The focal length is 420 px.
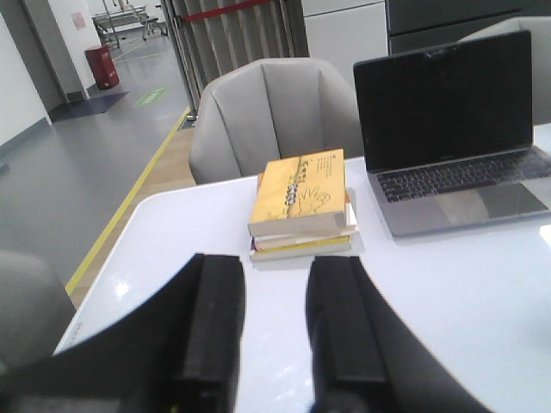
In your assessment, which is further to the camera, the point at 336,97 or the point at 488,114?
the point at 336,97

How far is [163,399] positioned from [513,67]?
0.821 metres

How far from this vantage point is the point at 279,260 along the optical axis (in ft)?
2.088

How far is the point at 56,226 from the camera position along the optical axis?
257.7cm

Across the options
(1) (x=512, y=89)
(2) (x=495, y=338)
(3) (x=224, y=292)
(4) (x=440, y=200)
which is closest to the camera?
(3) (x=224, y=292)

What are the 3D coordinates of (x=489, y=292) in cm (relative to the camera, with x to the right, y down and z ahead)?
(25.3, 12.4, 50.5)

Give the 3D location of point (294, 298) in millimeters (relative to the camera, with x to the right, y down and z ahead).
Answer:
(23, 148, 558)

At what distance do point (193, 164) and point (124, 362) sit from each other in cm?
99.8

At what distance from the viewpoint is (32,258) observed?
76.6 cm

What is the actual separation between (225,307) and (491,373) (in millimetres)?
422

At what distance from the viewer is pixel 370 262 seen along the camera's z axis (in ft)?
1.935

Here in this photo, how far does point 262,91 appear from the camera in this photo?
113.8 cm

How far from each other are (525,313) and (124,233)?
2.142 feet

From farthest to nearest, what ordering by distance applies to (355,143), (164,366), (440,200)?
(355,143) > (440,200) > (164,366)

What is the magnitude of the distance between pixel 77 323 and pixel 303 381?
1.133 ft

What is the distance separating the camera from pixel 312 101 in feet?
3.642

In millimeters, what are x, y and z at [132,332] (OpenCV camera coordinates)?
(-26, 26, 76)

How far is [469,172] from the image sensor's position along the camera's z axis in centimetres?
73.0

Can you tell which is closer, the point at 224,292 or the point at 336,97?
the point at 224,292

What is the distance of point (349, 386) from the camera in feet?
0.227

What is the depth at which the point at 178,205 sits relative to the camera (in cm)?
85.7

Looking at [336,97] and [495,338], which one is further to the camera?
[336,97]

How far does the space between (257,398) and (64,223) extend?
2.510m
